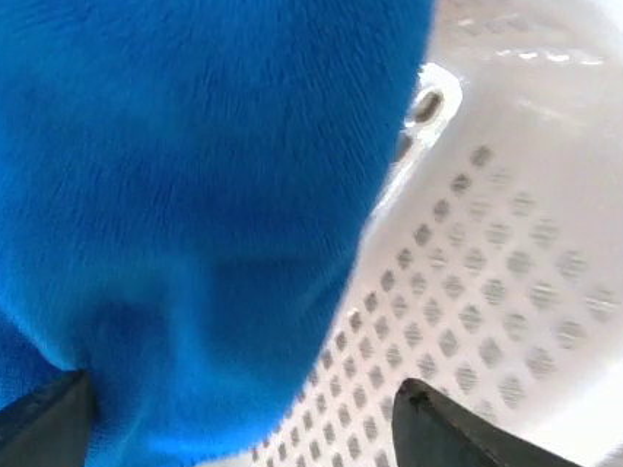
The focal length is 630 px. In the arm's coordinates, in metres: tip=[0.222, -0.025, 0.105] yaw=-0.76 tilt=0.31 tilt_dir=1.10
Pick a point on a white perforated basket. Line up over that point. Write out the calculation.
White perforated basket: at (601, 218)
Spot straight below the gripper: (239, 386)
Offset right in the image ≈ 0.082 m
Offset up in the image ≈ 0.036 m
Image right, in the arm's axes = (cos(yaw), sin(yaw)) = (cos(-0.76), sin(-0.76)) = (0.725, -0.689)
Image up, in the arm's axes = (-sin(yaw), cos(yaw)) = (0.689, 0.725)
Move = offset right × image right + offset up × image up = 0.082 × (0.725, -0.689) + 0.036 × (0.689, 0.725) = (0.084, -0.030) m
Goal = tip + move = (0.222, -0.025) + (0.084, -0.030) = (0.306, -0.055) m
Distance to move = √(0.084² + (-0.030)²) = 0.089 m
Already lined up (within 0.02 m)? 0.089 ≥ 0.02, so no
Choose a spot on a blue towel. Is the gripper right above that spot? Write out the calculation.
Blue towel: at (21, 159)
Spot straight below the gripper: (239, 386)
Offset right in the image ≈ -0.034 m
Offset up in the image ≈ 0.060 m
Image right, in the arm's axes = (cos(yaw), sin(yaw)) = (cos(-0.76), sin(-0.76)) = (0.725, -0.689)
Image up, in the arm's axes = (-sin(yaw), cos(yaw)) = (0.689, 0.725)
Move = offset right × image right + offset up × image up = -0.034 × (0.725, -0.689) + 0.060 × (0.689, 0.725) = (0.017, 0.067) m
Goal = tip + move = (0.222, -0.025) + (0.017, 0.067) = (0.239, 0.042) m
Distance to move = √(0.017² + 0.067²) = 0.069 m
Lined up (within 0.02 m)? 0.069 ≥ 0.02, so no
